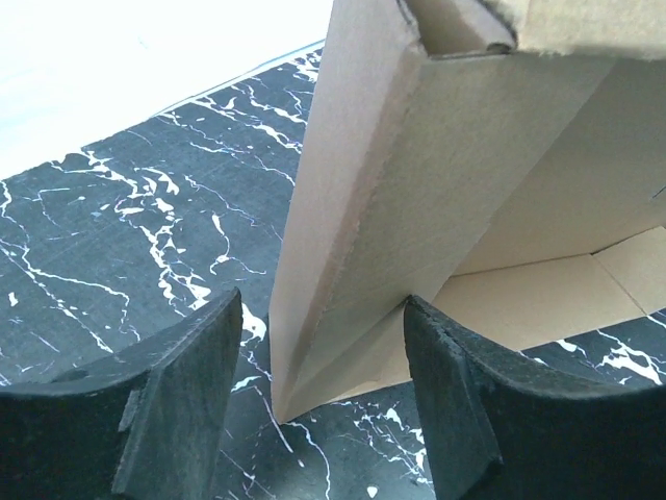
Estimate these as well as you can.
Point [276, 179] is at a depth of thirty-one centimetres.
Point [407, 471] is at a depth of nineteen centimetres.
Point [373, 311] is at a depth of fourteen centimetres.
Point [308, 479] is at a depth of eighteen centimetres.
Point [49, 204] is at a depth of twenty-five centimetres.
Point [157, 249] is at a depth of twenty-five centimetres.
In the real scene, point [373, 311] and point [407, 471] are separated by ten centimetres, point to point.
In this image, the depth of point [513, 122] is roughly nine centimetres.
